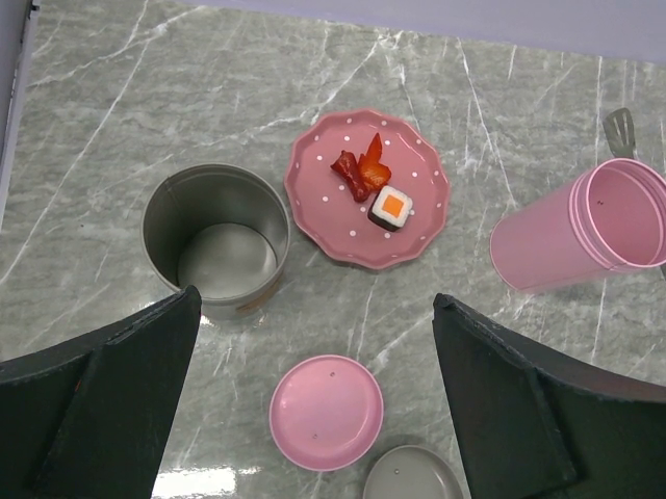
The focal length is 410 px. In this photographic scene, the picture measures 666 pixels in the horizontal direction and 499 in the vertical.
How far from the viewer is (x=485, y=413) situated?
9.8cm

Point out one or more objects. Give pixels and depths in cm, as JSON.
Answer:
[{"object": "food", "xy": [375, 187], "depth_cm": 47.2}]

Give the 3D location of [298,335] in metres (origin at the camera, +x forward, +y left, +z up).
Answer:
(0.437, 0.036, -0.089)

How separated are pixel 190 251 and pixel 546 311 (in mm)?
428

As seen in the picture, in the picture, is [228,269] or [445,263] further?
[445,263]

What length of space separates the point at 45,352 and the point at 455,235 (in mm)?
469

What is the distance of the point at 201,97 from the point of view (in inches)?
18.99

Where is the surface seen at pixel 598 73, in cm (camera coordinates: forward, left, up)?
(61.9, -41.1, 27.5)

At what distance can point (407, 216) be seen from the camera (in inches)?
18.26

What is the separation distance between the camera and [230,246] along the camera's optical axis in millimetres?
442

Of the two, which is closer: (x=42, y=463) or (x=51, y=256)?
(x=42, y=463)

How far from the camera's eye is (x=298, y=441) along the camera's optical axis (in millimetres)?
405

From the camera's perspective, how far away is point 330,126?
490mm

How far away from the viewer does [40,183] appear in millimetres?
424

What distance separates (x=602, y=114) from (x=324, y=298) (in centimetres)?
50.6

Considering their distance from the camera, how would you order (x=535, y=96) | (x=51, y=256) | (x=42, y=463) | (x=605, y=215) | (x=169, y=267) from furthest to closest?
(x=535, y=96) > (x=605, y=215) > (x=51, y=256) > (x=169, y=267) > (x=42, y=463)

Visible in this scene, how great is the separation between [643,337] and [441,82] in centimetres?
42.7

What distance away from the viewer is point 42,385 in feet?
0.228
